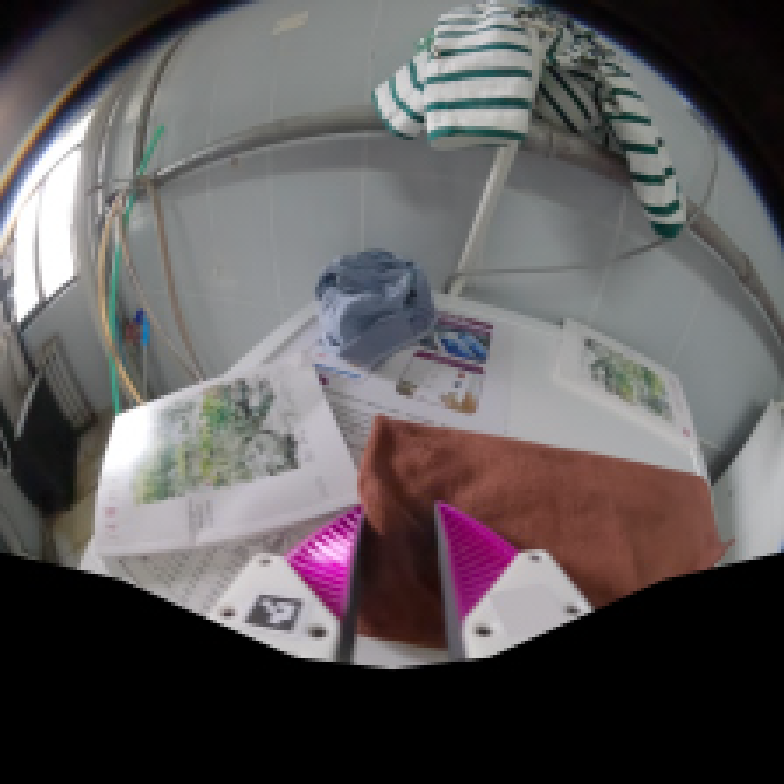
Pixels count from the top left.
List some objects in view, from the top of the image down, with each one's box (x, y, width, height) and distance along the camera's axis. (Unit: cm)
- metal pipe: [448, 144, 70, 154], 23.0 cm
- blue crumpled cloth: [315, 248, 123, 120], 32.9 cm
- white book: [556, 318, 140, 130], 33.1 cm
- white book: [94, 364, 263, 192], 21.7 cm
- brown cloth: [357, 416, 371, 232], 16.3 cm

